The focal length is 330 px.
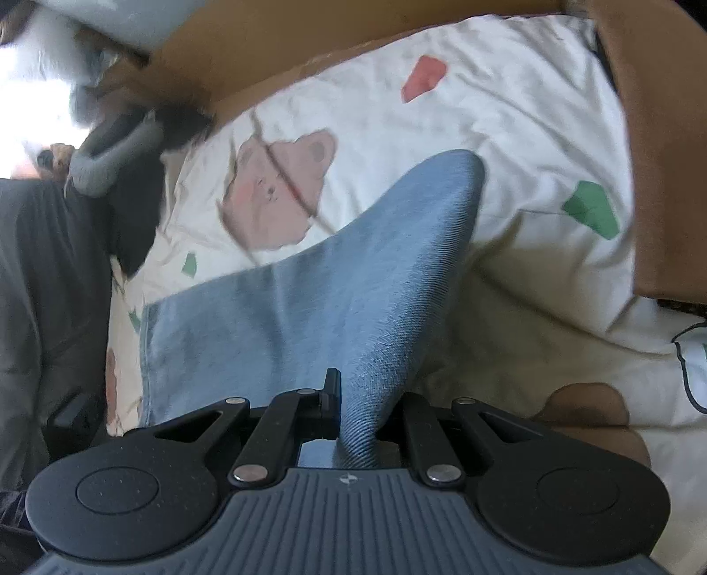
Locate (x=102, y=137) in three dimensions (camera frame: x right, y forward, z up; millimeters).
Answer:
(-635, 561, 404)

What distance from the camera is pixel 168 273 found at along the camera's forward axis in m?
0.525

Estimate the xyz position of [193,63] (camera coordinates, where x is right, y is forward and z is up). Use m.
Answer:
(-0.347, 0.503, 0.507)

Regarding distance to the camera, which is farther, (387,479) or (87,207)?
(87,207)

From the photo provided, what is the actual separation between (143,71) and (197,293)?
611 millimetres

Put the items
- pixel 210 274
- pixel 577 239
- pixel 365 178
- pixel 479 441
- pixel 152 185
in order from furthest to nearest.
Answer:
pixel 152 185
pixel 210 274
pixel 365 178
pixel 577 239
pixel 479 441

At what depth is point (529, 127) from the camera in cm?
24.1

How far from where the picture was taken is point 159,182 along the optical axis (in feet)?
1.874

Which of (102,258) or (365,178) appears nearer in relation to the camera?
(365,178)

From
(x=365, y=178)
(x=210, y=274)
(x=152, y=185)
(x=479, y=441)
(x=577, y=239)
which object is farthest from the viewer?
(x=152, y=185)

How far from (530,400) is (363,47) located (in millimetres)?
523

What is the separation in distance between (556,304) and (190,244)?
53.0 centimetres

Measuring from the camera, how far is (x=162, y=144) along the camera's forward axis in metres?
0.588

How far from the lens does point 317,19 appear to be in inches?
14.86

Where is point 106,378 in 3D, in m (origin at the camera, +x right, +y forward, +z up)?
(-0.651, 0.655, -0.211)

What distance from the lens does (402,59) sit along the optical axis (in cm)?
34.2

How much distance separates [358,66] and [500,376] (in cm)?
43.8

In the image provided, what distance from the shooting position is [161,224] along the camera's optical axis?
570mm

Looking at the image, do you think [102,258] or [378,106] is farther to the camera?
[102,258]

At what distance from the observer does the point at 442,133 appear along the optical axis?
29.6 cm

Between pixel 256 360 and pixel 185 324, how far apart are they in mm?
129

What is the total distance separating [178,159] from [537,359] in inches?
27.89

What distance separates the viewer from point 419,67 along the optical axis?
325mm
